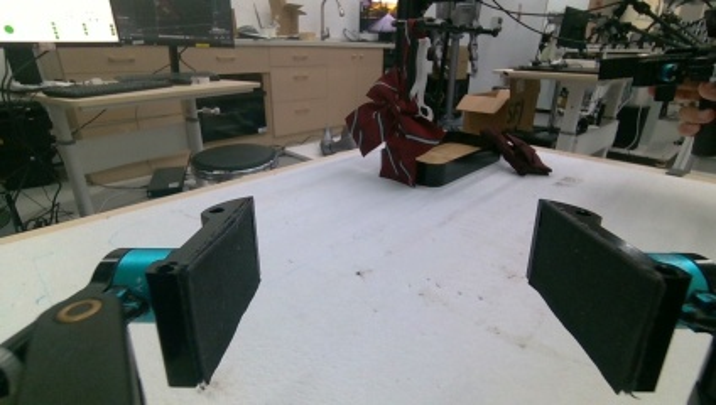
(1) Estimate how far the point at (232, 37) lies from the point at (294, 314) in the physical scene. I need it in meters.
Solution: Close to 1.913 meters.
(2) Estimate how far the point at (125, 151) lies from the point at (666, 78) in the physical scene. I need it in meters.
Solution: Close to 1.904 meters.
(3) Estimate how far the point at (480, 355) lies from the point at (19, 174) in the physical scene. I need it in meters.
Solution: Close to 2.625 meters.
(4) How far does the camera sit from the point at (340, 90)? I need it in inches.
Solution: I'd say 127.6 inches.
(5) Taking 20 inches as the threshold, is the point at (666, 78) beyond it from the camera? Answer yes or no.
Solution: No.
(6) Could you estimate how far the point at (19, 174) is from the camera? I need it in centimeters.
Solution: Looks like 198.5 centimeters.
